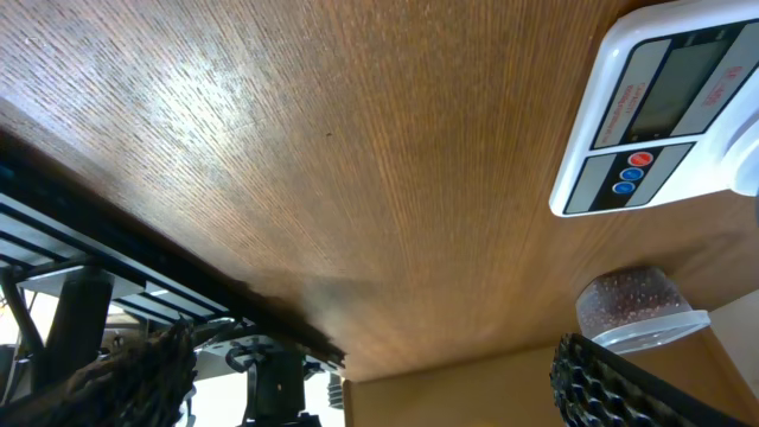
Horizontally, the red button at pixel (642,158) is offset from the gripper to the right.
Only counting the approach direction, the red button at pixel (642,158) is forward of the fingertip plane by 5 inches.
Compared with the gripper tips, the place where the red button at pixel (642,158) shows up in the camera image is higher.
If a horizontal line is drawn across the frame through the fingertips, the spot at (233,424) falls below it.
